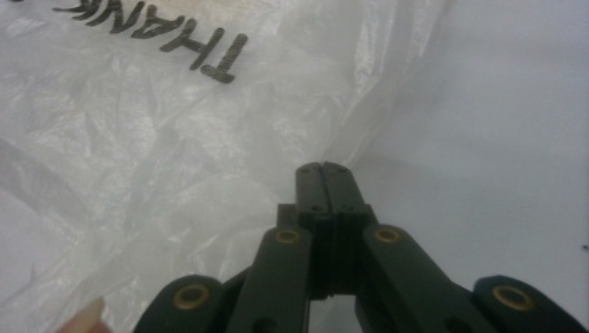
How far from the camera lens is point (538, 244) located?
11.6cm

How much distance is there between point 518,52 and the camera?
0.136 m

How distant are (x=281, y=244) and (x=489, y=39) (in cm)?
14.2

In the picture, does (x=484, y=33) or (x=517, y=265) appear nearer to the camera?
(x=517, y=265)

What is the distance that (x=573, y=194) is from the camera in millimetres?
117

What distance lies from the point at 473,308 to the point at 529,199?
0.096m

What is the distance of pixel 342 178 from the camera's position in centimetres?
9.7

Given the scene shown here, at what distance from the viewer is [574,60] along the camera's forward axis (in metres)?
0.130

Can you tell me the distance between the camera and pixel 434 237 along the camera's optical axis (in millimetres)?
123

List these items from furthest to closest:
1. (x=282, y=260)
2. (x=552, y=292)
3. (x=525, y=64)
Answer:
(x=525, y=64), (x=552, y=292), (x=282, y=260)

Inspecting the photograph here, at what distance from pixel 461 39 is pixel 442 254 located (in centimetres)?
10.1

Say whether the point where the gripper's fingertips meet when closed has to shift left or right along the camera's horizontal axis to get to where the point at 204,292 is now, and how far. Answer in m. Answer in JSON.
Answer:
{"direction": "left", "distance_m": 0.025}

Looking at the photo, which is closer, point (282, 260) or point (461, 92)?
point (282, 260)

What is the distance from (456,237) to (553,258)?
0.034 m

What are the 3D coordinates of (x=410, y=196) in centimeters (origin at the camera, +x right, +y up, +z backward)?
(4.9, -1.3, -12.8)

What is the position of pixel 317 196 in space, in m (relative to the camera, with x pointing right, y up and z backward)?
(0.007, -0.009, -0.087)

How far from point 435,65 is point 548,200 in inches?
2.91

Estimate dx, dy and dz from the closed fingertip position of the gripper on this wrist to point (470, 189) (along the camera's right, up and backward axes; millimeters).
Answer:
(64, -3, -12)

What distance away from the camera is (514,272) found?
116 mm

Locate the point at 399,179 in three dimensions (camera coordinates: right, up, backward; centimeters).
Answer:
(4.5, -0.6, -13.0)

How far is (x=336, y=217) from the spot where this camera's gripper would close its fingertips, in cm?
3.4

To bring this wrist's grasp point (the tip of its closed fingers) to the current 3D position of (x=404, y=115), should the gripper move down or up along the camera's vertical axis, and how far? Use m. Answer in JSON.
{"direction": "up", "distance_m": 0.030}

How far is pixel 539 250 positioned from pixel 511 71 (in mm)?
77

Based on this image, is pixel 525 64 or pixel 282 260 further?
pixel 525 64

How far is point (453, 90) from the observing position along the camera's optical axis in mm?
136

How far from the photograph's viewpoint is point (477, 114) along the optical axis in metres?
0.131

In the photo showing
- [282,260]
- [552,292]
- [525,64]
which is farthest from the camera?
[525,64]
